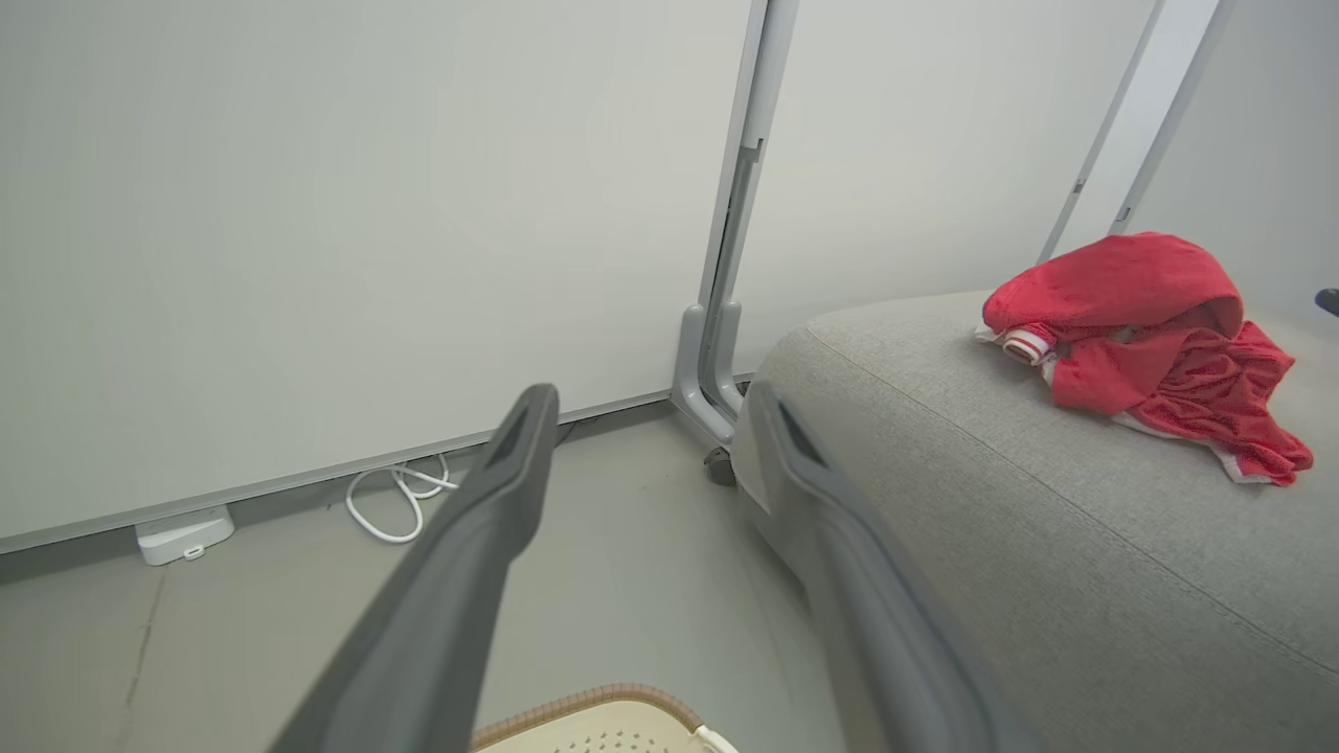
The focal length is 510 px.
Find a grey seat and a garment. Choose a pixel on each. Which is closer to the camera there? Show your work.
Grey seat: pixel (1132, 576), depth ≈ 32.2 cm
Garment: pixel (1117, 315), depth ≈ 39.3 cm
Depths: 32.2 < 39.3
Closer: grey seat
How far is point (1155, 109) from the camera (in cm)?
112.0
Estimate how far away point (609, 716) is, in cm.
38.3
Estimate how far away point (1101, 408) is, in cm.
40.4
